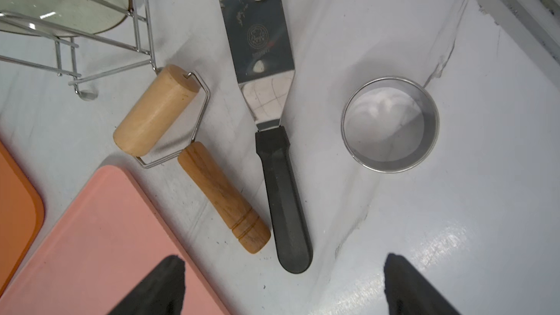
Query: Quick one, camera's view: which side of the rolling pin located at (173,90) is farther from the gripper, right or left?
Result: Left
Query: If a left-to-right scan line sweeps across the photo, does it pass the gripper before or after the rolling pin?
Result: After
